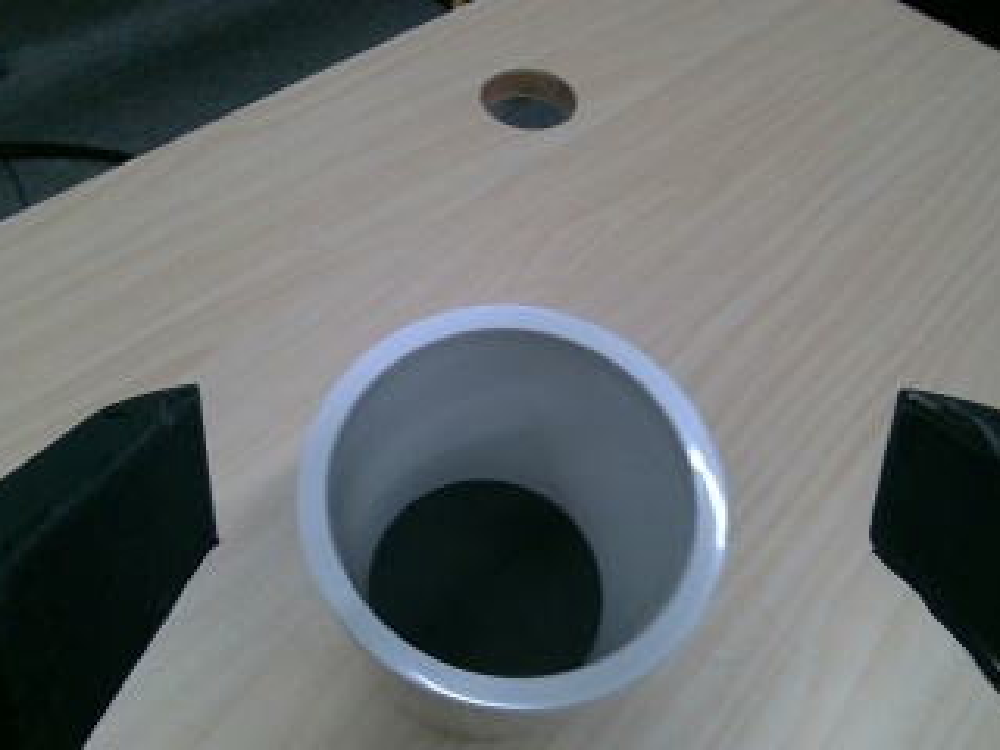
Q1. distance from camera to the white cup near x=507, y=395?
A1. Maybe 18.3 centimeters.

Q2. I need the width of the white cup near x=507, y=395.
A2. About 8.5 centimeters.

